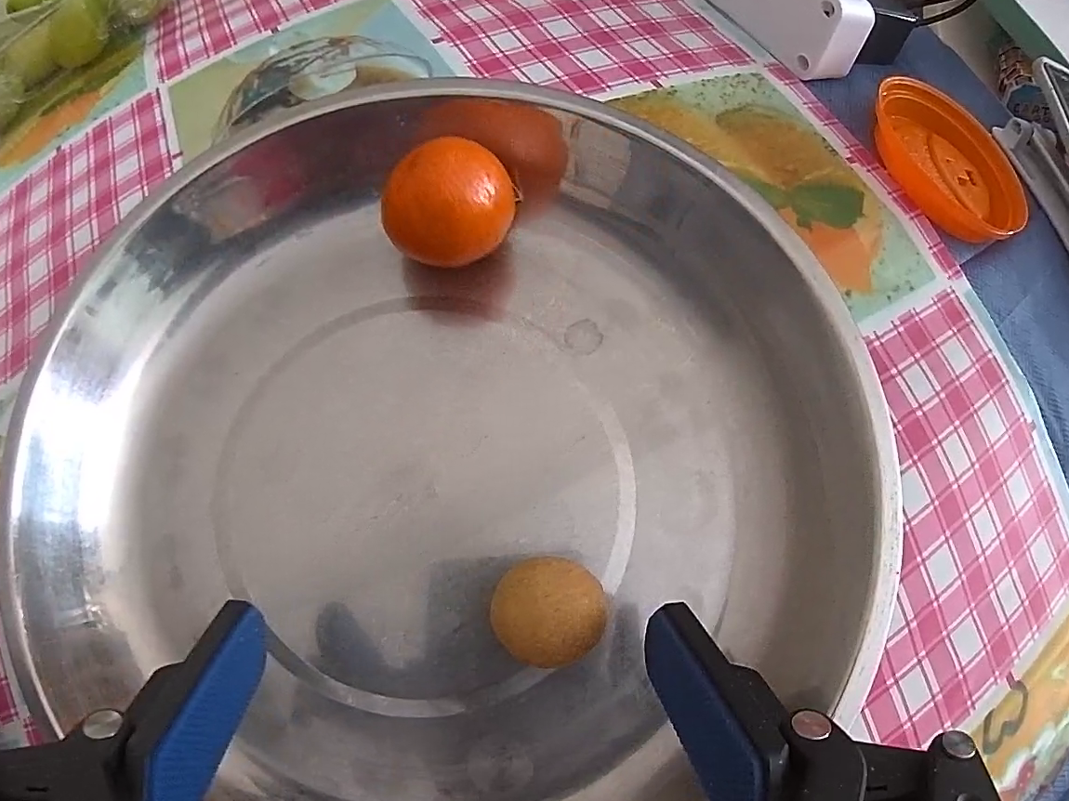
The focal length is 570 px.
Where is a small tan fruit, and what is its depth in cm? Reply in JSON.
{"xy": [547, 612], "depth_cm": 11.7}
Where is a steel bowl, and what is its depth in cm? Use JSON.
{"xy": [86, 316], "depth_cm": 14.3}
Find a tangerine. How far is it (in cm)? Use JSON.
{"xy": [452, 200], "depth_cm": 13.3}
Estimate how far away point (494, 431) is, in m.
0.150
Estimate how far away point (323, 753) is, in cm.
13.2
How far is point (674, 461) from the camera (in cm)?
14.2
